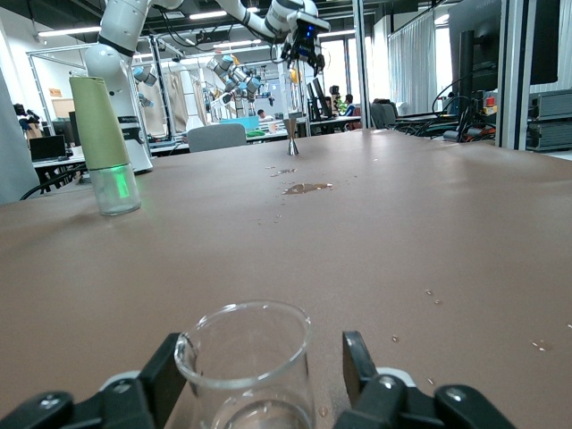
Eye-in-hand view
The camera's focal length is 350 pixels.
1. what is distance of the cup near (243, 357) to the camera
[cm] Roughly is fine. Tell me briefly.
The z-distance from the camera to the cup near (243, 357) is 18 cm.
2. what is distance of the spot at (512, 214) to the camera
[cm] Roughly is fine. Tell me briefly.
The z-distance from the camera to the spot at (512, 214) is 37 cm.
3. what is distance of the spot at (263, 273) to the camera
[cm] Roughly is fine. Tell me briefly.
The z-distance from the camera to the spot at (263, 273) is 31 cm.
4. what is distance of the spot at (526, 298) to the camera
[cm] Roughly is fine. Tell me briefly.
The z-distance from the camera to the spot at (526, 298) is 23 cm.
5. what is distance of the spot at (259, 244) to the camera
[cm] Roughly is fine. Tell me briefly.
The z-distance from the camera to the spot at (259, 244) is 39 cm.
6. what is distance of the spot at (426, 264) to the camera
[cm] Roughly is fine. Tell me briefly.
The z-distance from the camera to the spot at (426, 264) is 29 cm.
